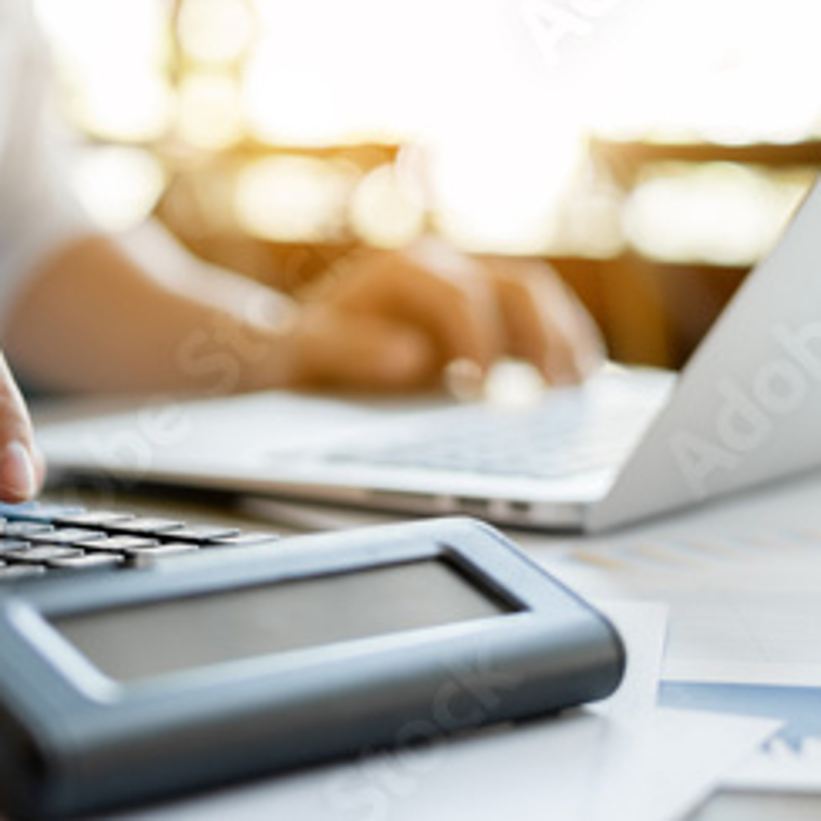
<question>For the log: distance between the calculator display screen @ 274,617 and the black calculator @ 82,637, in cm? Number only.</question>
<answer>4</answer>
<question>I'd like the distance from the camera to the black calculator. Answer in cm. Number only.</question>
<answer>43</answer>
<question>At what distance from the camera does the calculator display screen appear, in cm? Number only.</question>
<answer>46</answer>
